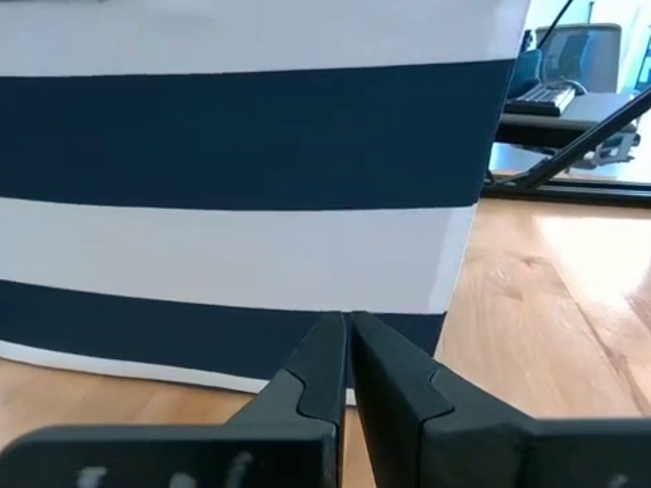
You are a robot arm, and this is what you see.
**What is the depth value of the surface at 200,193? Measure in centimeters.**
Maybe 21.9 cm.

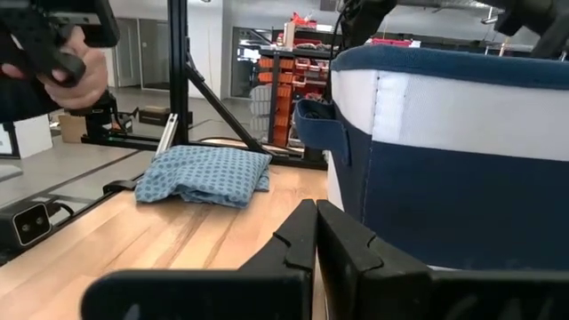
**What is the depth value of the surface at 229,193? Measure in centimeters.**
Maybe 48.0 cm.

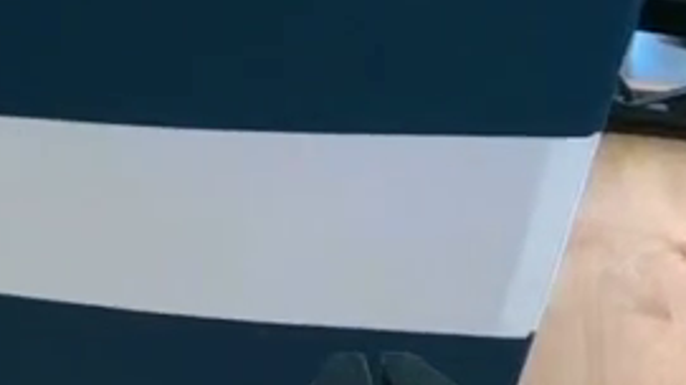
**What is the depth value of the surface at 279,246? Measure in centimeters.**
Maybe 23.6 cm.

